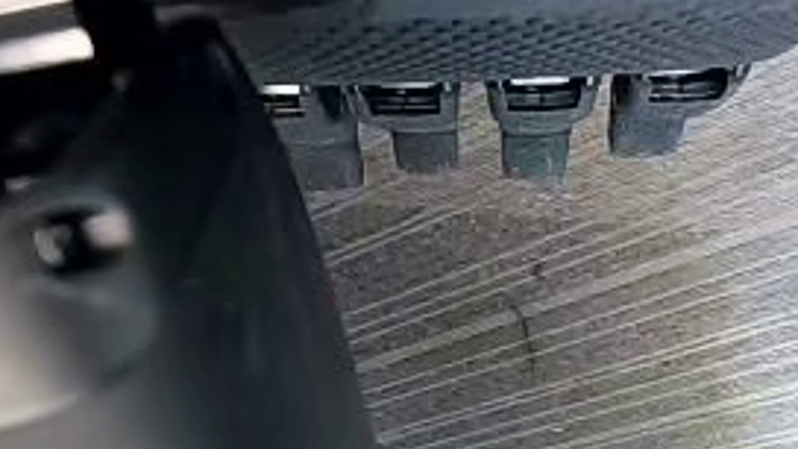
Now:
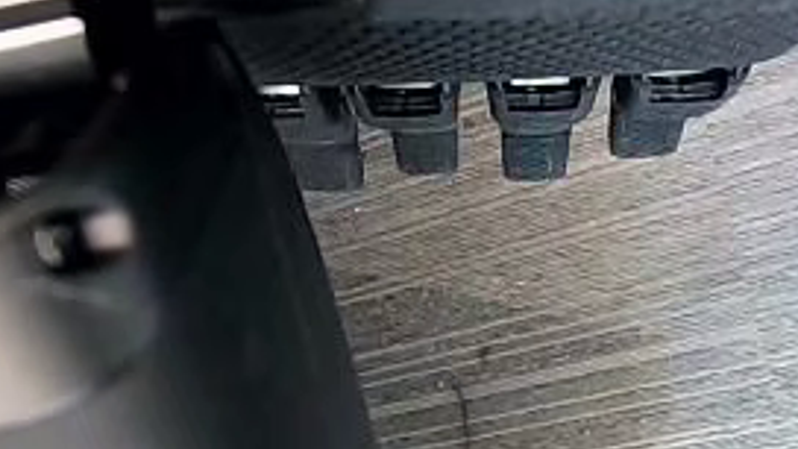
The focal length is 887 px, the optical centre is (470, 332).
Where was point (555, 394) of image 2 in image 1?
[614, 301]
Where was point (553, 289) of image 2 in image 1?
[599, 197]
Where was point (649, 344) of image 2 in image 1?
[704, 240]
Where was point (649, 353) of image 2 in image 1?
[704, 249]
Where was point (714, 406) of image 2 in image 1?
[776, 294]
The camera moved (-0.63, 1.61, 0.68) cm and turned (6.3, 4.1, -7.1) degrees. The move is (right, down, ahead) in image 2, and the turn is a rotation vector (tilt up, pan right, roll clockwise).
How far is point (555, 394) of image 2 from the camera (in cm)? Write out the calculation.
In image 1: (614, 301)
Lens distortion: small
With the camera's turn undone = (614, 301) rotated by (-6.3, -4.1, 7.1) degrees = (547, 412)
Shift in y = 412 - 394 = 18 px
Pixels from centre = 412 - 332 = 80 px
Depth = (focal length · move down - pixels from centre · move ahead) / shift = (887 · 1.61 - 80 · 0.68) / 18 = (1428.07 - 54.4) / 18 = 1373.67 / 18 = 76.3 cm
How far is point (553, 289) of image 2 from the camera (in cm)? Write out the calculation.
In image 1: (599, 197)
Lens distortion: small
With the camera's turn undone = (599, 197) rotated by (-6.3, -4.1, 7.1) degrees = (543, 309)
Shift in y = 309 - 289 = 20 px
Pixels from centre = 309 - 332 = -23 px
Depth = (focal length · move down - pixels from centre · move ahead) / shift = (887 · 1.61 - (-23) · 0.68) / 20 = (1428.07 - (-15.64)) / 20 = 1443.71 / 20 = 72.2 cm
